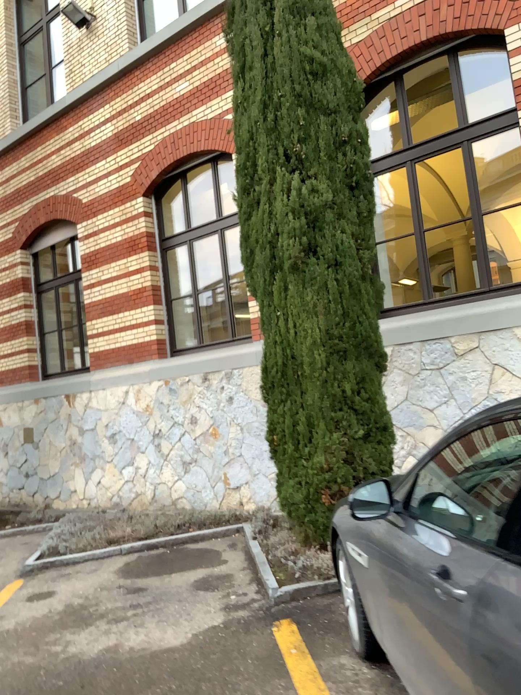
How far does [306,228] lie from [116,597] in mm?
3272

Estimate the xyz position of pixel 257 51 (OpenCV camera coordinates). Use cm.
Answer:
(-1, -237, 477)

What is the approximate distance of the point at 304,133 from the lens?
15.0 ft

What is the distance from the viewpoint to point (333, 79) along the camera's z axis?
15.3ft

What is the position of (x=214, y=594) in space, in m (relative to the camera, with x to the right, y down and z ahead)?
(-0.33, 1.89, 4.30)

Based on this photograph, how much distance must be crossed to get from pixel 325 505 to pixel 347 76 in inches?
135

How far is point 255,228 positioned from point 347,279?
0.87m

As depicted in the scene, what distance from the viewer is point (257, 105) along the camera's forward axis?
473 centimetres

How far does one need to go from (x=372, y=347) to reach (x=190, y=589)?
234 centimetres

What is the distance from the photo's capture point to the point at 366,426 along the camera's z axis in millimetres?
4406

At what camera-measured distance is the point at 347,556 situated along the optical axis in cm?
291

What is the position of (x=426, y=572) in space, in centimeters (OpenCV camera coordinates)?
(52, 72, 180)

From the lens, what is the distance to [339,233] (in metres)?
4.50

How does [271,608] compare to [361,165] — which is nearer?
[271,608]

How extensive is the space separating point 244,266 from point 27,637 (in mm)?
3129

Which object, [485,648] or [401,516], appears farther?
[401,516]

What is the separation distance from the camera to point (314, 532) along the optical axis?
4484mm

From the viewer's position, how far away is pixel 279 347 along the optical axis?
4605mm

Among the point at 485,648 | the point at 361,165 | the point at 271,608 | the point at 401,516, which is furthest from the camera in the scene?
the point at 361,165

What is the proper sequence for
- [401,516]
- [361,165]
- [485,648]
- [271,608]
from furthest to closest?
[361,165] > [271,608] > [401,516] > [485,648]

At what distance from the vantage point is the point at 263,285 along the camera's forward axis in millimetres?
4668

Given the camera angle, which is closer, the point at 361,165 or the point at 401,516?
the point at 401,516

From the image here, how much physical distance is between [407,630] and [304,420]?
7.88 feet
